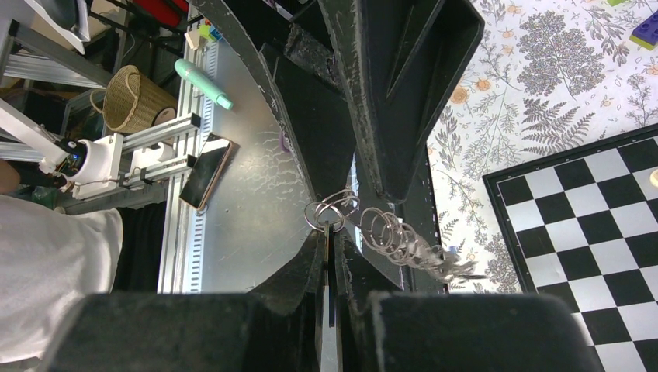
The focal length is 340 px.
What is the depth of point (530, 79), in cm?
49.8
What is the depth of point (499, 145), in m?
0.492
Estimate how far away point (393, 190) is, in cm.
12.2
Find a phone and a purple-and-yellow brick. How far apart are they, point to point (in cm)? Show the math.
Phone: at (218, 146), depth ≈ 72.8 cm
Purple-and-yellow brick: at (640, 38), depth ≈ 44.1 cm
Gap across the image ≈ 66.5 cm
Depth gap = 72.8 − 44.1 = 28.7 cm
Straight-line distance = √(gap across the image² + depth gap²) = √(66.5² + 28.7²) = 72.4 cm
